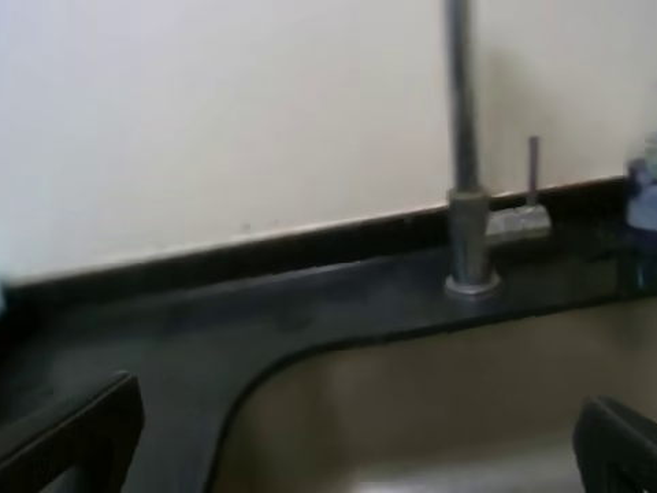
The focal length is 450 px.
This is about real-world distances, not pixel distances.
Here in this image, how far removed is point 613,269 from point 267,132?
1.166 ft

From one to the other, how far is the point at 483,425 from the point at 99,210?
451 mm

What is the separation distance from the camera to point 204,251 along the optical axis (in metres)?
0.500

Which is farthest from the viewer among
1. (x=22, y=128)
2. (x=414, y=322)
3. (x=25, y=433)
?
(x=22, y=128)

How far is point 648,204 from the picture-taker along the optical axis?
405 mm

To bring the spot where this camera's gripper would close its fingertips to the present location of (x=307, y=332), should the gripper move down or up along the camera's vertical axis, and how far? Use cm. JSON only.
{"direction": "down", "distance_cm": 4.1}

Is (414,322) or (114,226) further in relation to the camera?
(114,226)

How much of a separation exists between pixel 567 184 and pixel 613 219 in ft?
0.203

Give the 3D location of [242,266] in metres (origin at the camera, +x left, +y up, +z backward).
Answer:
(0.094, -0.022, -0.505)

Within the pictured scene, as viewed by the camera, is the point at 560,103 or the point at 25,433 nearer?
the point at 25,433

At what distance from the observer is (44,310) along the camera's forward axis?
51.8 cm

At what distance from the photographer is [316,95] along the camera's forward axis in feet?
1.469

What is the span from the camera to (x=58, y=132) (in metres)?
0.465

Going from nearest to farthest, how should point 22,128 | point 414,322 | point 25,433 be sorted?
point 25,433 < point 414,322 < point 22,128

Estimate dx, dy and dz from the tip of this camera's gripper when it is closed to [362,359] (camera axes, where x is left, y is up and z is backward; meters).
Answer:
(-0.022, -0.061, -0.284)

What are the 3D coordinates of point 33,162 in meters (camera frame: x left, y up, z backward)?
(0.300, 0.086, -0.477)

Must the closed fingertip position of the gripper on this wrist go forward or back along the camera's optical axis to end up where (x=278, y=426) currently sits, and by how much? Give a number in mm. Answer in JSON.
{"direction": "forward", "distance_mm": 275}

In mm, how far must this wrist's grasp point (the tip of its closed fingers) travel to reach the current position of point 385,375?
304

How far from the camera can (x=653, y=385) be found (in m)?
0.380

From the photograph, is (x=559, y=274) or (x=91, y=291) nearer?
(x=559, y=274)

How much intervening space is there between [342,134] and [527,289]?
0.772 ft

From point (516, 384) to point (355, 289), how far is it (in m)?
0.173

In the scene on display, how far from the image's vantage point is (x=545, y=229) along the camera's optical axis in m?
0.378

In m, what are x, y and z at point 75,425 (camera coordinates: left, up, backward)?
(0.043, -0.030, -0.078)

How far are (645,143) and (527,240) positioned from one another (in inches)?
6.00

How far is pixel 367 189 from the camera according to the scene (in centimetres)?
48.6

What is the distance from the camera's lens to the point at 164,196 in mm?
491
